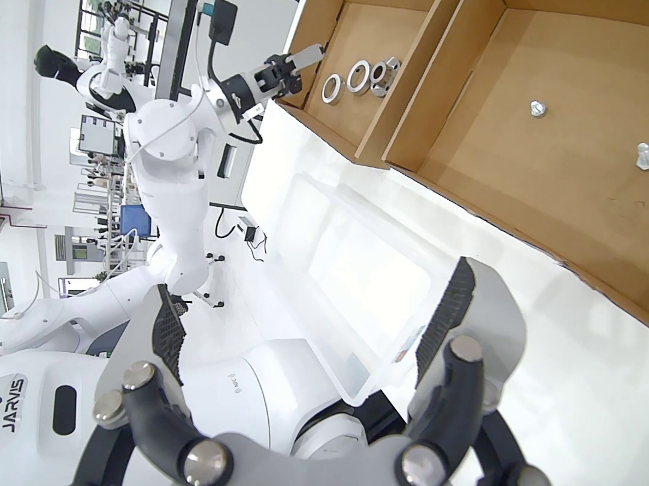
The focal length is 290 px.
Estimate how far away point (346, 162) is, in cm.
49.8
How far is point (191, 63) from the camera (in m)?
0.78
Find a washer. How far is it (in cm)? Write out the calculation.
Position in the image: (357, 83)
Edges: (357, 95), (360, 60)
Apparent size = sqrt((360 - 357)^2 + (95 - 60)^2) = 35 px
Physical size ≈ 5.9 cm
Depth = focal length * physical size / apparent size = 290 * 5.9 / 35 = 48.9 cm
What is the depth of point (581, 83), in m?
0.24
